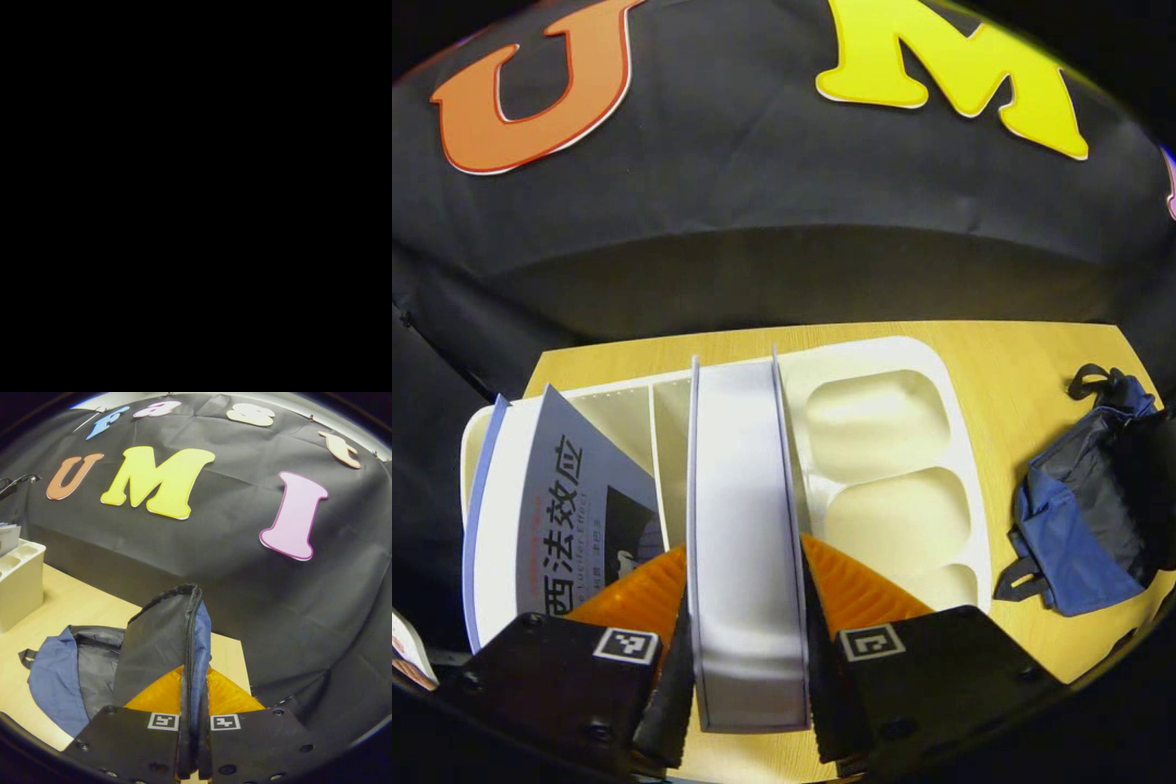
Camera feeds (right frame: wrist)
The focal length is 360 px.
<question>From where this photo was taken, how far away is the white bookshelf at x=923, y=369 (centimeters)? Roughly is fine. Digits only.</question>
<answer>21</answer>
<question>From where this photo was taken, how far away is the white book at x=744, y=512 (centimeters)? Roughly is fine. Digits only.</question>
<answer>12</answer>
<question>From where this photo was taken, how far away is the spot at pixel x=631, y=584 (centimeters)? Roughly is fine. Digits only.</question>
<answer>9</answer>
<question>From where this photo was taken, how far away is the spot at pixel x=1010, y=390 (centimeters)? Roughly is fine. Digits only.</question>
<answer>40</answer>
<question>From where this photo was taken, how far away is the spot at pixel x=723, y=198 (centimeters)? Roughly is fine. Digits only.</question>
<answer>31</answer>
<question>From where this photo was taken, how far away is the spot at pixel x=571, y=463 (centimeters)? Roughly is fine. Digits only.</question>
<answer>13</answer>
